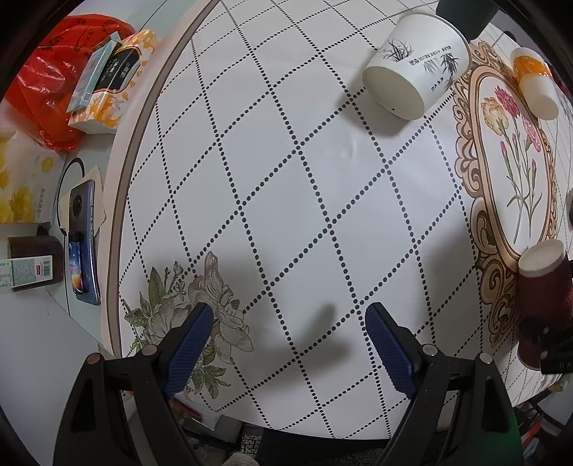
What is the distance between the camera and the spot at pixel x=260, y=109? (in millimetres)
159 mm.

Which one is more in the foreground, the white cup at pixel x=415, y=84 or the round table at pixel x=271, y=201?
The white cup.

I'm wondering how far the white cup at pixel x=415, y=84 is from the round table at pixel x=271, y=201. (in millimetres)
134 mm.

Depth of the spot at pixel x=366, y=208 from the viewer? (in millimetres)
152 mm.

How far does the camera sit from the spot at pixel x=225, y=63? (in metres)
0.160 m.

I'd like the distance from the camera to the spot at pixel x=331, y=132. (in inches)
6.0 in.

